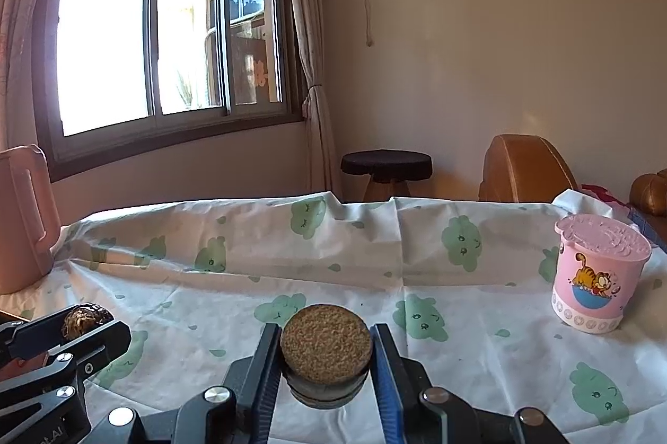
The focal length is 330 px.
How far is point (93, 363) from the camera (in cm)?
11.5
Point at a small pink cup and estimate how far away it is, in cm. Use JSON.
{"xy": [585, 305], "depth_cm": 21.1}
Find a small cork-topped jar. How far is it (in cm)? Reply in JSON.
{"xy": [326, 344], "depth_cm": 10.5}
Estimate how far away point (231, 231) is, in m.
0.383
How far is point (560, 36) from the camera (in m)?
1.421
